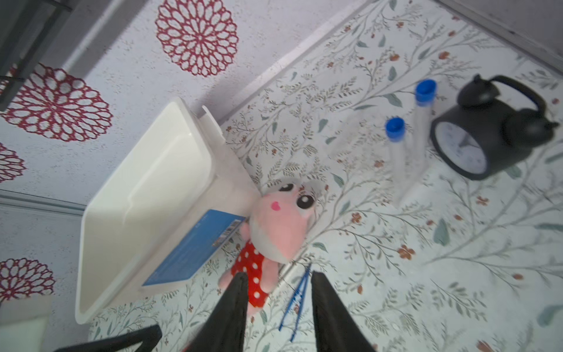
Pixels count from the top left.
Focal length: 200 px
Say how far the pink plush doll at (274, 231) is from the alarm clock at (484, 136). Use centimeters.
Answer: About 25.9cm
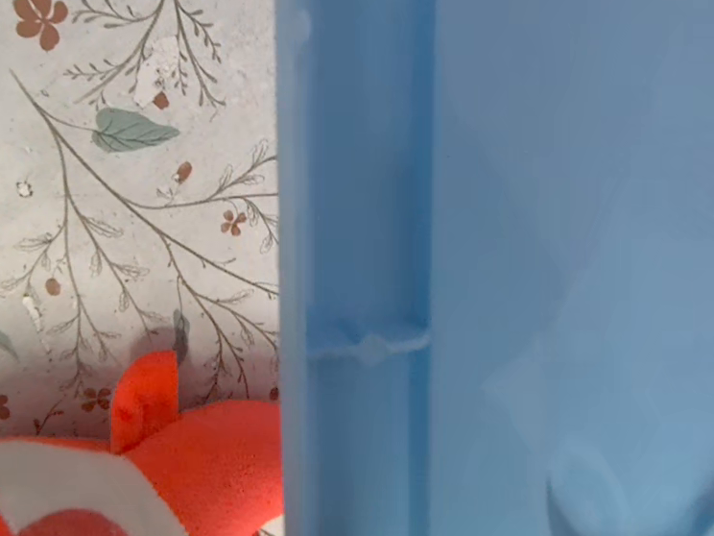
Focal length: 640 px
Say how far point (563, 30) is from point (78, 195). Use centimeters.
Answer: About 20.6cm
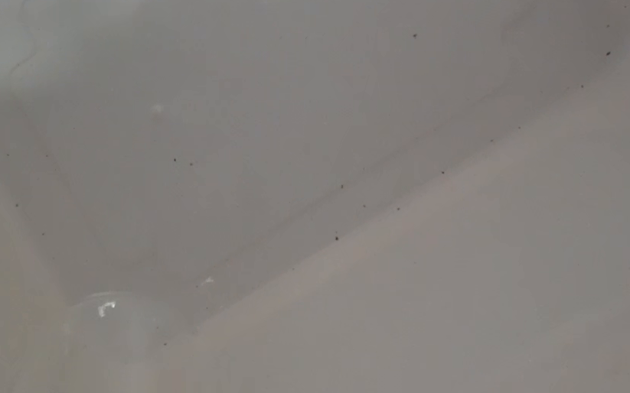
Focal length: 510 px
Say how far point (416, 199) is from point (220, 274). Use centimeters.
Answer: About 9.5cm
